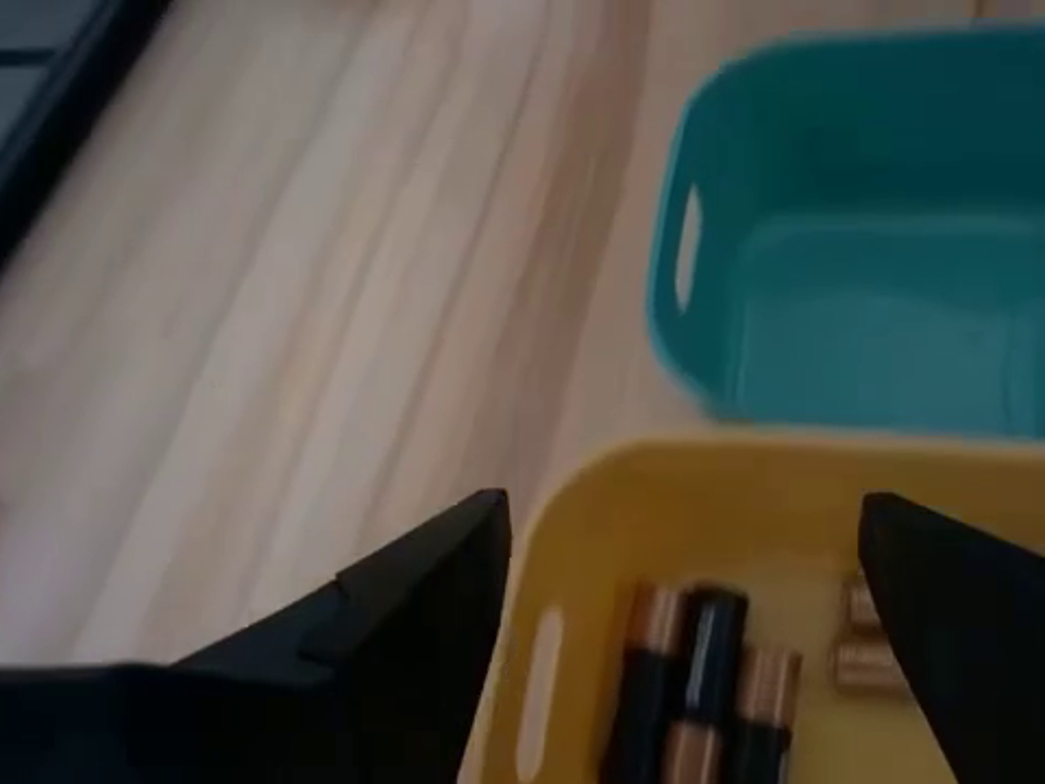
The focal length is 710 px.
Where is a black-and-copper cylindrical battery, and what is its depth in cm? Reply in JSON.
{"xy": [654, 667], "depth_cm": 16.5}
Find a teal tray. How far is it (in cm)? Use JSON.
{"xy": [993, 253], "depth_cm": 20.1}
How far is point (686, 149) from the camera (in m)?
0.174
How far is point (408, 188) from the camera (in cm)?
27.1
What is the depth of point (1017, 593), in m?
0.071
